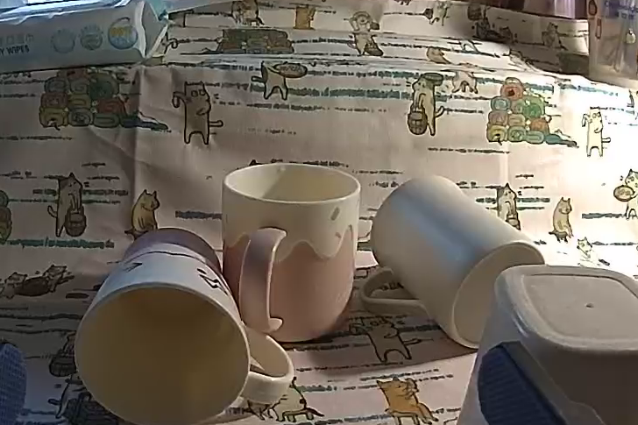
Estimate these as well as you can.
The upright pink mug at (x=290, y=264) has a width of 2.9 inches.
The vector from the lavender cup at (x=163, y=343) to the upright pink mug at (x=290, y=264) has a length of 3.5 inches.
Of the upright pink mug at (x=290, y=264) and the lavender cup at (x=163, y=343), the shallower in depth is the lavender cup.
